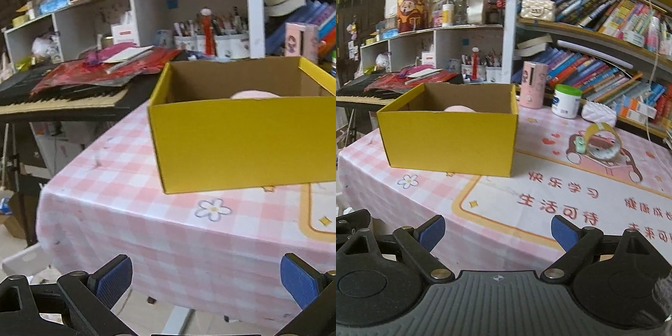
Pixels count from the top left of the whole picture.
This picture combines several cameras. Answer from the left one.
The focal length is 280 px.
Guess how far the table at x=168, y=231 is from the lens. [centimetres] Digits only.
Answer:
32.2
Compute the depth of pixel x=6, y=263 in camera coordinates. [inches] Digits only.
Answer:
41.9
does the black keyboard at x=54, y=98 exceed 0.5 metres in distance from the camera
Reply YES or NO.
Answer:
YES
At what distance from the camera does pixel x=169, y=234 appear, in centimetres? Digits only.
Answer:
32.5
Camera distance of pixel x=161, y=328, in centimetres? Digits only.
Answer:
90.8
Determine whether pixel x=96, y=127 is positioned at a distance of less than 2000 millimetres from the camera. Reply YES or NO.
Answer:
YES
